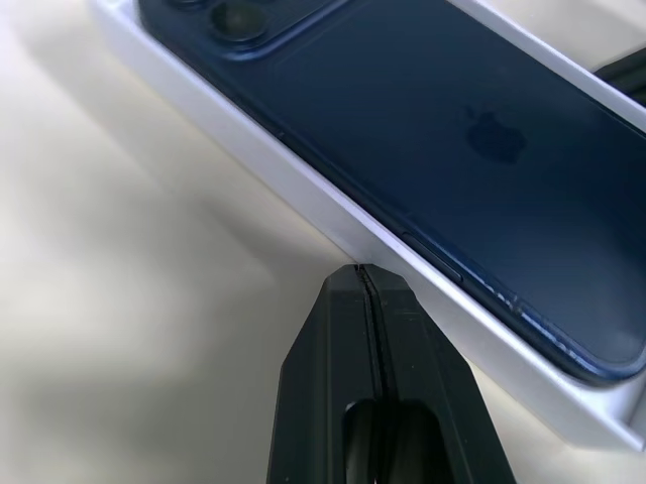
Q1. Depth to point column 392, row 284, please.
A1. 77mm

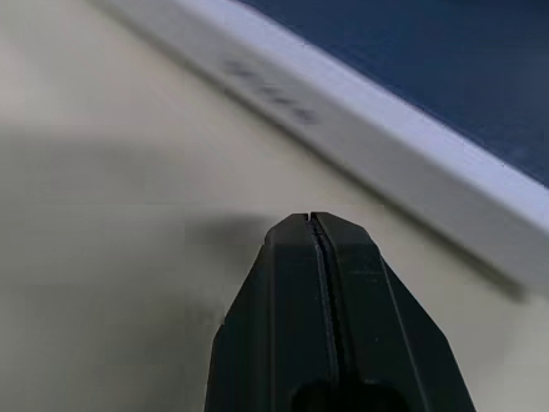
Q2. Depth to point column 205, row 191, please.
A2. 117mm

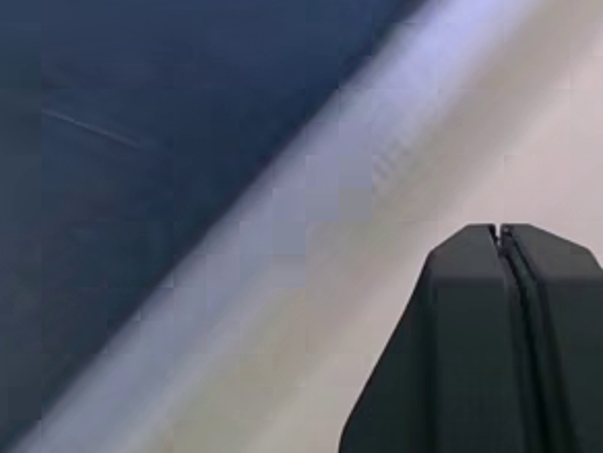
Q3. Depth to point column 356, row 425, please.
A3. 68mm

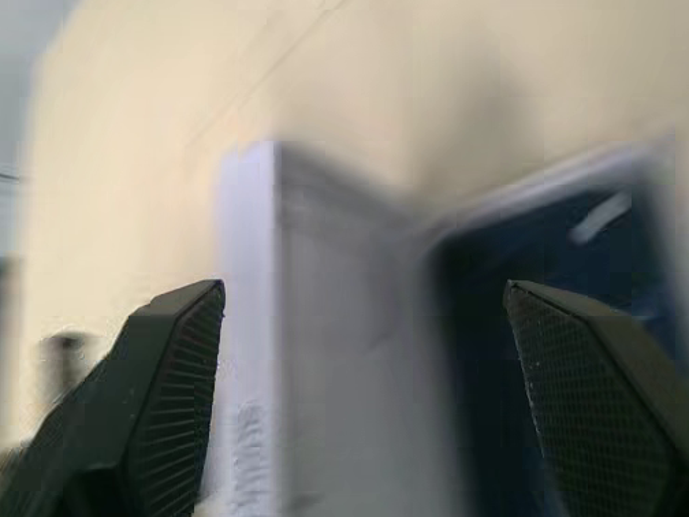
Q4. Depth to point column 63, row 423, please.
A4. 60mm

